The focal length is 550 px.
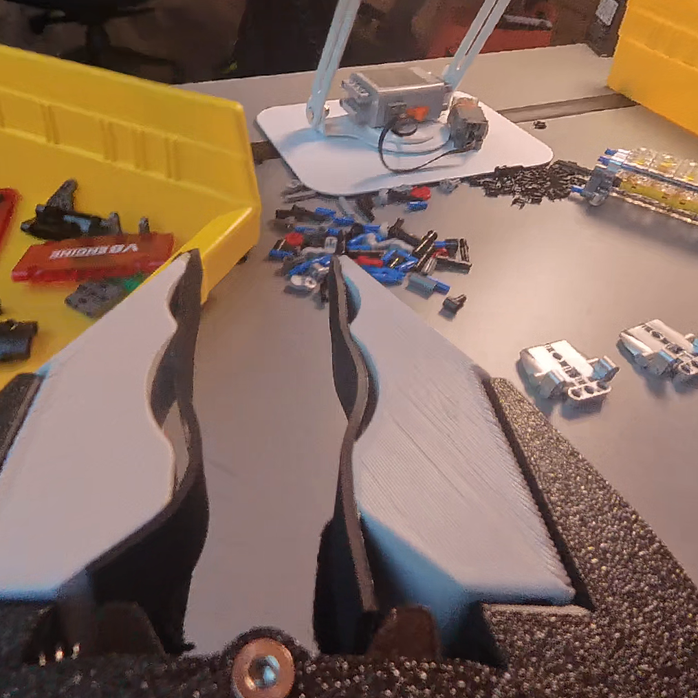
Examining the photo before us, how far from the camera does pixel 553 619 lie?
0.066 m

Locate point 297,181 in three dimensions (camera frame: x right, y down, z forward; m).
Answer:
(-0.043, -0.129, 0.414)

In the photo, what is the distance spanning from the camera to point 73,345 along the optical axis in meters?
0.096

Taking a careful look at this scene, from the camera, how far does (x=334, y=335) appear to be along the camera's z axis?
0.425 ft

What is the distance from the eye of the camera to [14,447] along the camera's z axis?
0.076m

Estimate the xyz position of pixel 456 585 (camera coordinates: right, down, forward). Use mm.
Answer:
(11, 27, 67)

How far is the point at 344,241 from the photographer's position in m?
0.366

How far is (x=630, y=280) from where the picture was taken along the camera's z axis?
0.381m

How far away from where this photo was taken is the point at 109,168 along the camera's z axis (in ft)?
1.048

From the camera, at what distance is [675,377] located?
32.3 cm

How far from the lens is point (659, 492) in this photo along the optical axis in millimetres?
270

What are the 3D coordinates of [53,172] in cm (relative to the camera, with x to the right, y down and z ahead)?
(-19.8, -11.8, 33.9)
